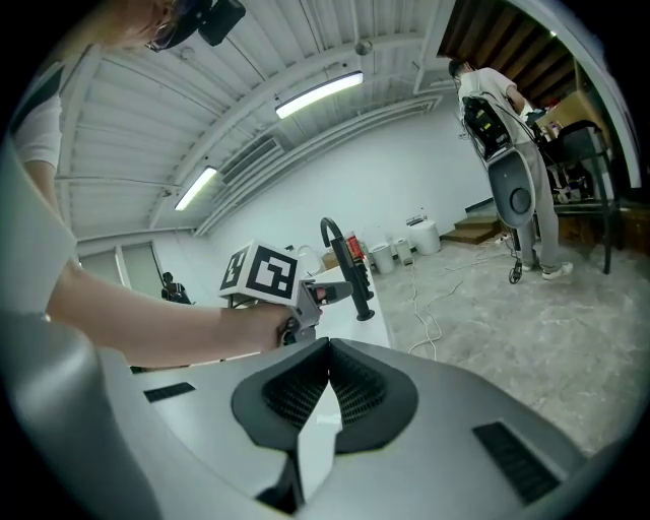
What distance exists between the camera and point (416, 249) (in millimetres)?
3212

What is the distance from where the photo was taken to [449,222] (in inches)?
128.80

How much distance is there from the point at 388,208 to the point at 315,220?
1.883 meters

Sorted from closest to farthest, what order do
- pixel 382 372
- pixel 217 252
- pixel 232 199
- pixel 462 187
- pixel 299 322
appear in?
pixel 382 372 < pixel 299 322 < pixel 462 187 < pixel 232 199 < pixel 217 252

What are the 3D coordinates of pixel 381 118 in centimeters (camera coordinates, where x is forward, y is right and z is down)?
(303.1, 137.7, -349.7)

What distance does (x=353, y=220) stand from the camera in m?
3.789

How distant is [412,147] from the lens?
3194 mm

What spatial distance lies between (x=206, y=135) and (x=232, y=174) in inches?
52.04

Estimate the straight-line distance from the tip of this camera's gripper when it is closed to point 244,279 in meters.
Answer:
0.104

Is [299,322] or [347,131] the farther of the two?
[347,131]

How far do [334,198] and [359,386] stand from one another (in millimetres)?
4059

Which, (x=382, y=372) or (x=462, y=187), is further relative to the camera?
(x=462, y=187)

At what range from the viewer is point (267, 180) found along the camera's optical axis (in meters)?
4.031

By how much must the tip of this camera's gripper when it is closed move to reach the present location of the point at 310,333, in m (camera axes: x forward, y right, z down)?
(0.106, -0.018, 0.061)

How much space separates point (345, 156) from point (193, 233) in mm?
5569

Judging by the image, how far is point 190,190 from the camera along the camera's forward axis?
2770 mm

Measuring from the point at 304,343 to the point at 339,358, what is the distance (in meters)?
0.025

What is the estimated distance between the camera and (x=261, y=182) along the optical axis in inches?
151.56

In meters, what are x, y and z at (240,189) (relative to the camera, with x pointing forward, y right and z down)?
(3.818, -2.442, -1.868)

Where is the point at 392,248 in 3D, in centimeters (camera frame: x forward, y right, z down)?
(357.3, 158.2, -18.2)

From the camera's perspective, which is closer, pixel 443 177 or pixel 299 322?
pixel 299 322

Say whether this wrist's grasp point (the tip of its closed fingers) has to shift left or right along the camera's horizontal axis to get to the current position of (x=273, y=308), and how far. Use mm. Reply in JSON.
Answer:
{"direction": "left", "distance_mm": 61}

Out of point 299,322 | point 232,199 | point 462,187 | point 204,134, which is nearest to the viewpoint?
point 299,322

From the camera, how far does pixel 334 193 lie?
3806 mm

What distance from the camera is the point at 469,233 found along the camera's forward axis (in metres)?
2.482

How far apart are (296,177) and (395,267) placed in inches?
136.83

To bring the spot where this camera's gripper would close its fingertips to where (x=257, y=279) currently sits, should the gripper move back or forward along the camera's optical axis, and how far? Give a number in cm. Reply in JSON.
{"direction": "forward", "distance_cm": 6.2}
